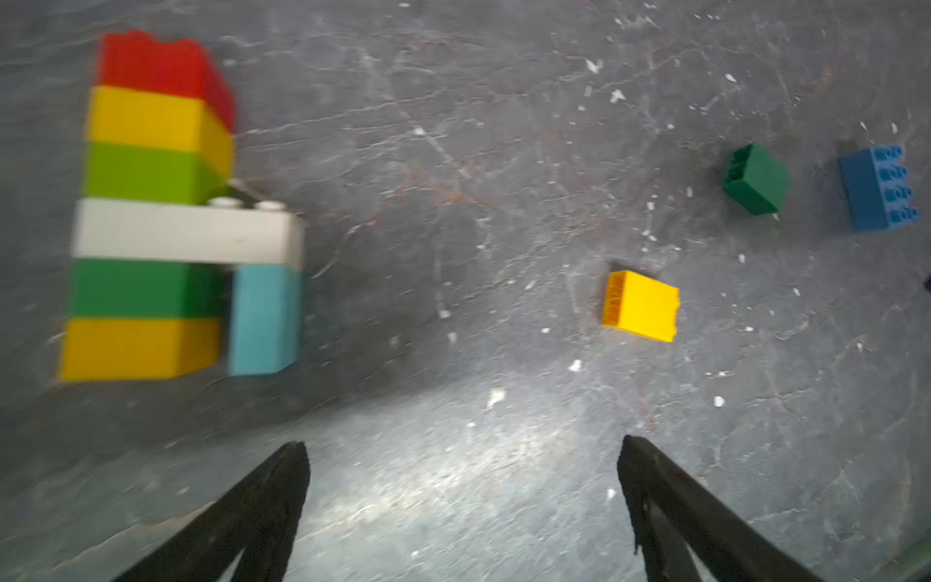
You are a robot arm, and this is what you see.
Prompt: From the camera's viewpoint, would 'go right of the green lego brick at (758, 178)' be a good hint for finding the yellow brick at (134, 118)?
Response: no

Prompt: If the picture loses rows of pixels from its bottom, does the yellow lego at (641, 301) outlast the green lego brick at (758, 178)?
Response: no

Prompt: Should I advise someone starting from the green lego brick at (758, 178) to search to the left in the image for the yellow brick at (134, 118)?
Response: yes

Prompt: For a loop over y counting up from 0 in top-left-origin pixel coordinates, which is reached first, the yellow lego at (641, 301) or the green lego brick at (758, 178)?
Response: the green lego brick

Prompt: Would the yellow brick at (134, 118) take up less of the picture if it were relocated to the green lego brick at (758, 178)'s position?
Response: yes

Prompt: Would the lens need a longer focus distance for the yellow brick at (134, 118) than for the green lego brick at (758, 178)?
Response: no

